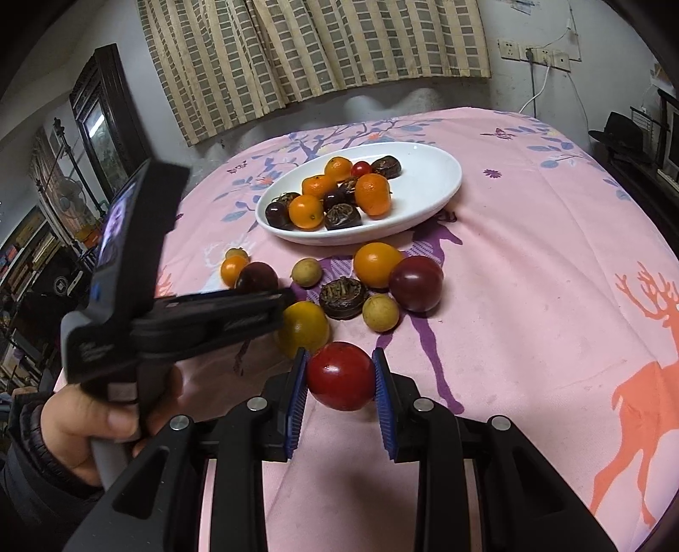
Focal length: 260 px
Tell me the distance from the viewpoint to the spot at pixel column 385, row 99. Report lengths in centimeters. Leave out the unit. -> 84.3
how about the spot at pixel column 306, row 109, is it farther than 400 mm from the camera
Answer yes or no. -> yes
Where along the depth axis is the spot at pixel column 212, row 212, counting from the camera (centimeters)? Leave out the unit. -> 43.5
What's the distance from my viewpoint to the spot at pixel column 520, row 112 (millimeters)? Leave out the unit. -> 693
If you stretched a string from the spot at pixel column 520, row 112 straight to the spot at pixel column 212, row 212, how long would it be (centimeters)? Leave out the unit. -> 117.0
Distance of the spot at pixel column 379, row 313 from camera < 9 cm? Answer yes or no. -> no
